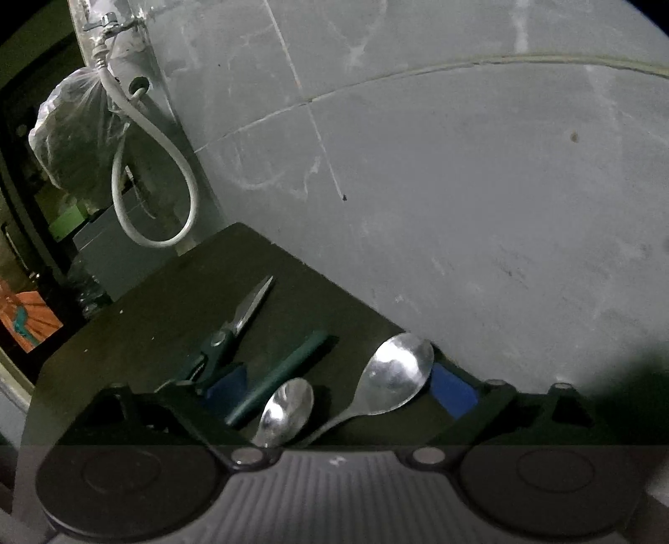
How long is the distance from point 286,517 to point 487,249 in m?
0.099

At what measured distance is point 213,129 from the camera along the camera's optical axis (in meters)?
0.319

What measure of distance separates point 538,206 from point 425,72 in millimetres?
52

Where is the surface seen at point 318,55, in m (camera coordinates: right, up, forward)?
(-0.009, 0.101, 0.105)

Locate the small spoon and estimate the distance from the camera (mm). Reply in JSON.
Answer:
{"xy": [289, 408], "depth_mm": 150}

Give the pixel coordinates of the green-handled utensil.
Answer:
(280, 381)

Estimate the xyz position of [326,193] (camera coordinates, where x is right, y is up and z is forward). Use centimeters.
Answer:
(-0.8, 5.9, 18.2)

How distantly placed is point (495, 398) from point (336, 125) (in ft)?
0.421

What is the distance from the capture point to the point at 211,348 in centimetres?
22.1

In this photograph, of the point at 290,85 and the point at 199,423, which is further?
the point at 290,85

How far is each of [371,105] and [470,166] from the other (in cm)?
4.7

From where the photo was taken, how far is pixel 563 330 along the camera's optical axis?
8.6 cm

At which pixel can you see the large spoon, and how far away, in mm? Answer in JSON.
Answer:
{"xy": [393, 381], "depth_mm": 155}

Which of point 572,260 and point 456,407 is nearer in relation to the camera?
point 572,260

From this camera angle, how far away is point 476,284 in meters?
0.116

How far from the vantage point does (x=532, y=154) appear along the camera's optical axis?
64mm

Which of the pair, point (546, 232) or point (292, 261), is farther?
point (292, 261)

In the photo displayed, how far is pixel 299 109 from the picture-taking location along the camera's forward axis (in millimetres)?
146

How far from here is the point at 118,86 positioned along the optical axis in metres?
0.365

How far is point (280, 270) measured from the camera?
302mm
